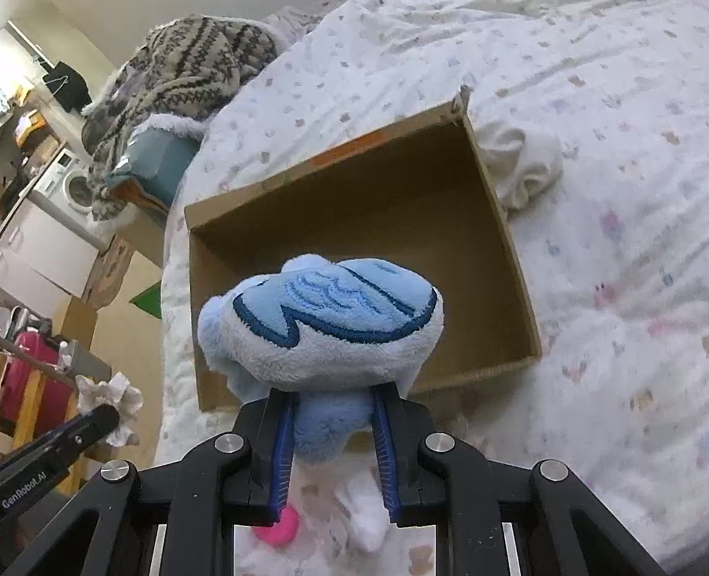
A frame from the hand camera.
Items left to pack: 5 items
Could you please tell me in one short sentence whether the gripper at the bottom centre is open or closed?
The gripper is closed around a soft item it is holding.
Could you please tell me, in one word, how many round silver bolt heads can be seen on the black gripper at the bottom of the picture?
Four
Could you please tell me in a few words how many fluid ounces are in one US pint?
16 US fluid ounces
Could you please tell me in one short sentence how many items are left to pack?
There are 5 items left to pack.
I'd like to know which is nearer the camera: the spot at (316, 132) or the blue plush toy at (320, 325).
blue plush toy at (320, 325)
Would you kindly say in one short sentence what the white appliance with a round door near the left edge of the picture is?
It is a washing machine.
